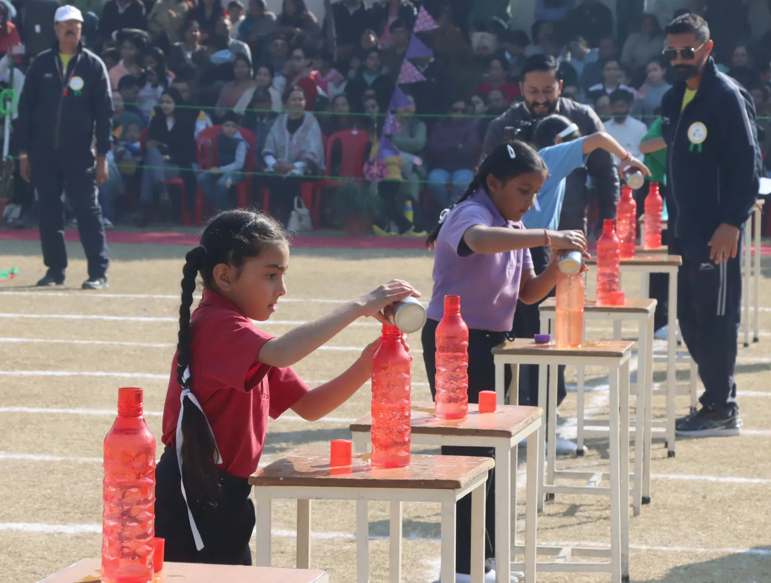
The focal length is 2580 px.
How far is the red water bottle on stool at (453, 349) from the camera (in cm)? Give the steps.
Opposite edges: (452, 295), (450, 419)
Real size across the view ≈ 38.4 cm
Apparent size = √((452 − 450)² + (419 − 295)²) = 124 px
Distance = focal length × real size ÷ apparent size = 2580 × 38.4 ÷ 124 = 799.0 cm
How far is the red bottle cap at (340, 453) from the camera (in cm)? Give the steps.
Opposite edges: (340, 439), (340, 466)
Real size across the view ≈ 6.9 cm
Apparent size = 466 − 439 = 27 px
Distance = focal length × real size ÷ apparent size = 2580 × 6.9 ÷ 27 = 659.3 cm
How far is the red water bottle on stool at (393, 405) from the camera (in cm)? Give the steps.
Opposite edges: (392, 325), (390, 468)
Real size across the view ≈ 37.0 cm
Apparent size = √((392 − 390)² + (468 − 325)²) = 143 px
Distance = focal length × real size ÷ apparent size = 2580 × 37.0 ÷ 143 = 667.6 cm
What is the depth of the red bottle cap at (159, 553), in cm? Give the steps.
Opposite edges: (158, 537), (158, 572)
Real size across the view ≈ 7.1 cm
Apparent size = 572 − 537 = 35 px
Distance = focal length × real size ÷ apparent size = 2580 × 7.1 ÷ 35 = 523.4 cm
